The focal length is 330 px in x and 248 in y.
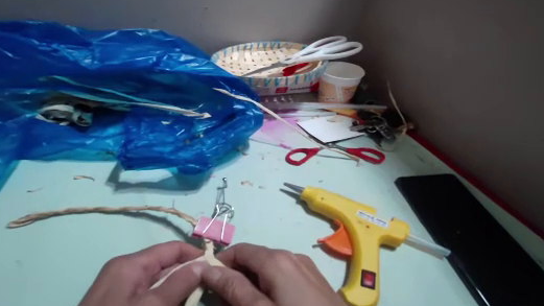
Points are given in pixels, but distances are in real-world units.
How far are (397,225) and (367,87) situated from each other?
318 mm

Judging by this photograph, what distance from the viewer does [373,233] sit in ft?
1.013

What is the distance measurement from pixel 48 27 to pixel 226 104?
0.768 feet

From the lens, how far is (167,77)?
17.09 inches

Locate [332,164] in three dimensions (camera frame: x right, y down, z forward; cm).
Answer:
(7.3, 1.6, 40.3)

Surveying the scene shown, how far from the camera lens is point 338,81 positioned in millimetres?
464

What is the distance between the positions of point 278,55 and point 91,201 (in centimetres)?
38.5

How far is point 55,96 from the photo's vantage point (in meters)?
0.403

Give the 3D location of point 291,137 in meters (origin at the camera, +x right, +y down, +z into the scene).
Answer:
(0.026, -0.030, 0.438)

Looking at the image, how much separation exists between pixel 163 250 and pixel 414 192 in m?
0.264

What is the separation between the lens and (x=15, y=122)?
369 mm

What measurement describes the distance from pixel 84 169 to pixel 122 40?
20.5 centimetres

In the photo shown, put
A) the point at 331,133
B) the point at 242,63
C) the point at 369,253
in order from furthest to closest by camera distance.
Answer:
1. the point at 242,63
2. the point at 331,133
3. the point at 369,253

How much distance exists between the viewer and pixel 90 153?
388mm

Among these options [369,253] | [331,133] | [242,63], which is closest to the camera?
[369,253]

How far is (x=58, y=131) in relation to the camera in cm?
38.3

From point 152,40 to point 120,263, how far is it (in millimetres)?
334

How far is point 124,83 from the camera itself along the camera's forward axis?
1.396ft

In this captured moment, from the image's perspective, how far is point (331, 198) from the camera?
33.6cm

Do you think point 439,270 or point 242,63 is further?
point 242,63

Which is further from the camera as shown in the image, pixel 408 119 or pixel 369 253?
pixel 408 119

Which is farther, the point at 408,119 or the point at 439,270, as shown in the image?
the point at 408,119

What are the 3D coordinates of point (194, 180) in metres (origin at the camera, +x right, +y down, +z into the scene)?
(-0.085, 0.037, 0.371)
